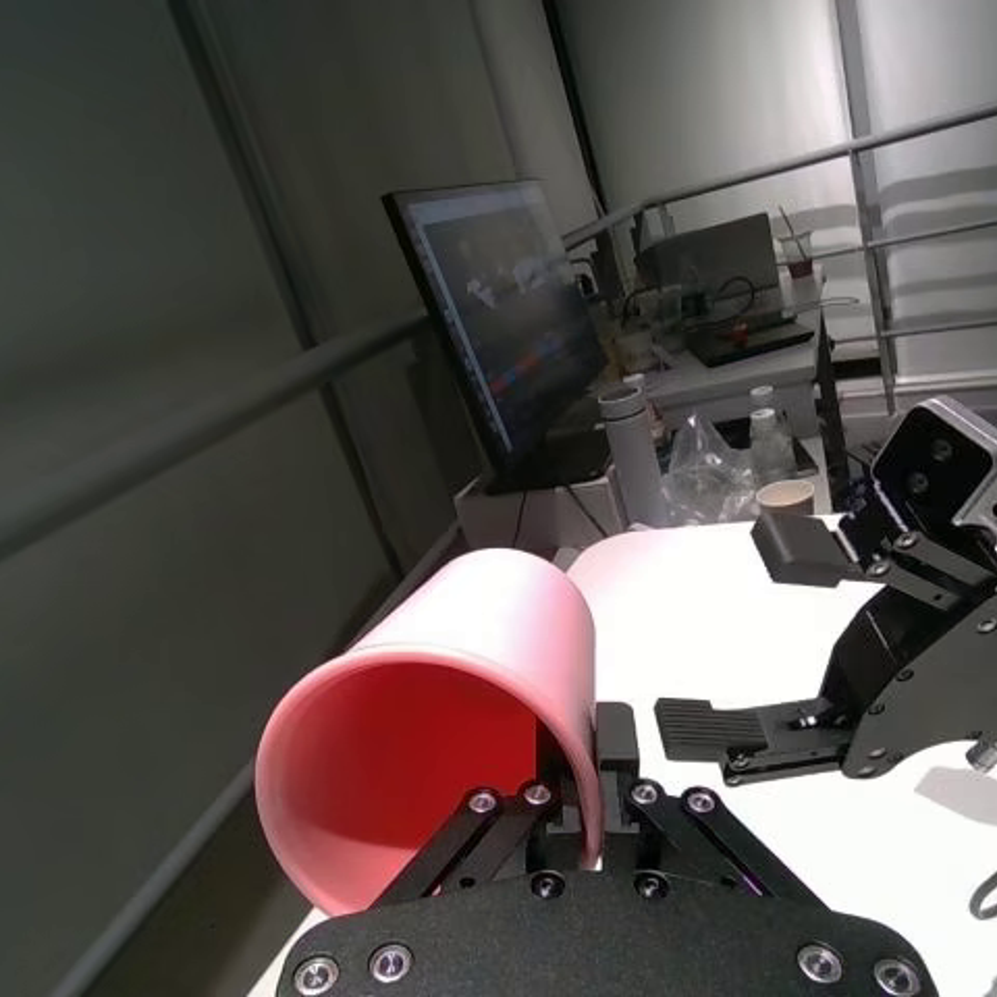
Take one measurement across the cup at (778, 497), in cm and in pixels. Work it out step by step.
Real size ≈ 7.1 cm
Endpoints: (757, 497), (813, 497)
Apparent size = 813 − 757 = 56 px
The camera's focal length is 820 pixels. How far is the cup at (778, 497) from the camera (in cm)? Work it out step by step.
Distance = focal length × real size ÷ apparent size = 820 × 7.1 ÷ 56 = 104.0 cm
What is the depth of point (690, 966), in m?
0.092
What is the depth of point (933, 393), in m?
3.053
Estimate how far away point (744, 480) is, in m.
1.128
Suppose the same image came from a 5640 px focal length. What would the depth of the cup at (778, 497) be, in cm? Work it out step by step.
Distance = focal length × real size ÷ apparent size = 5640 × 7.1 ÷ 56 = 715.1 cm
